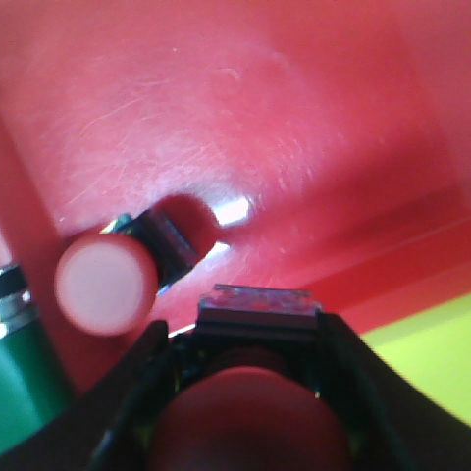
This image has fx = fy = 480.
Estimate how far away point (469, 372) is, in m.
0.248
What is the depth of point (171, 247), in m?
0.221
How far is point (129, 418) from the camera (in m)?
0.075
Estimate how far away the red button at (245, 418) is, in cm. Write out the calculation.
Real size ~ 3.2 cm
Endpoints: (159, 418), (337, 418)
Size in pixels = 337 - 159 = 178 px
Depth = focal length * real size / size in pixels = 480 * 3.2 / 178 = 8.6 cm
